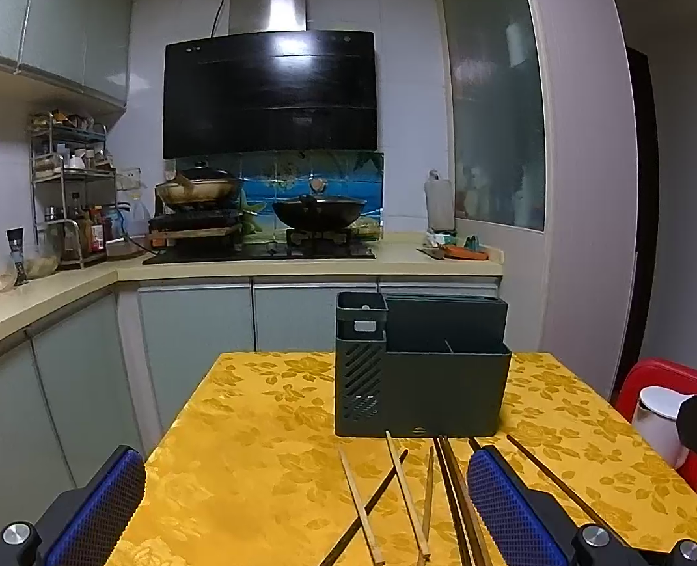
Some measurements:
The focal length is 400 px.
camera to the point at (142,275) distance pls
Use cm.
That's 110.7 cm.

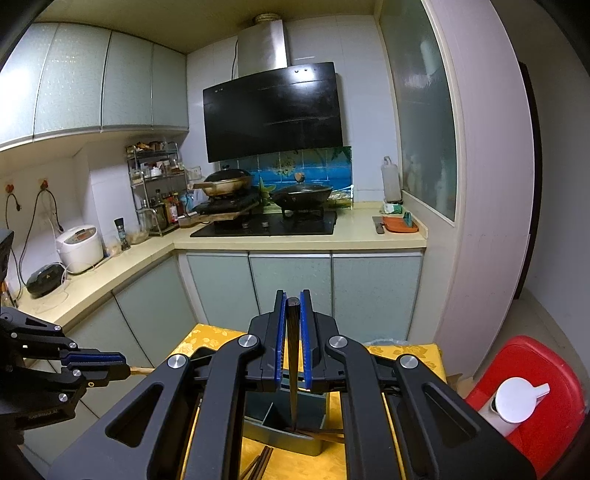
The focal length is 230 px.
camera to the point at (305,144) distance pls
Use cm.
That's 118.8 cm.

